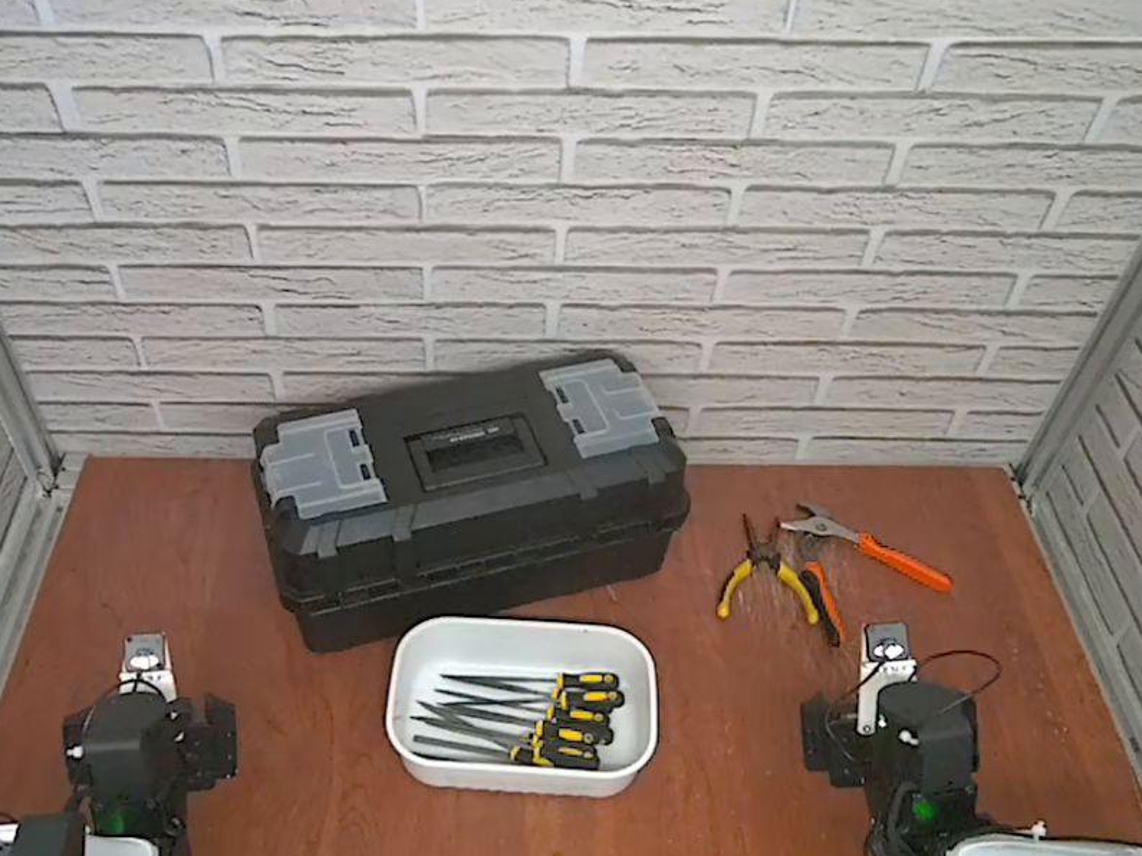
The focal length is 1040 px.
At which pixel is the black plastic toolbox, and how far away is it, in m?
(549, 480), 0.980 m
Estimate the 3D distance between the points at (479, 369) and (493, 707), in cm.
38.9
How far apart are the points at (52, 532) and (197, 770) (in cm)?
45.0
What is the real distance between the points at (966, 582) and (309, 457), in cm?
71.0
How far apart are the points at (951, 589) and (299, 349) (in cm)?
75.3
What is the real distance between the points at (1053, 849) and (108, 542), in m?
0.969
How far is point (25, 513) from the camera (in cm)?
124.0
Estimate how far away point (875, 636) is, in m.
0.833
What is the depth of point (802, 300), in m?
1.097
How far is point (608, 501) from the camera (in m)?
0.994
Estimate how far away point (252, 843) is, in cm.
93.8
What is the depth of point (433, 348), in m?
1.149
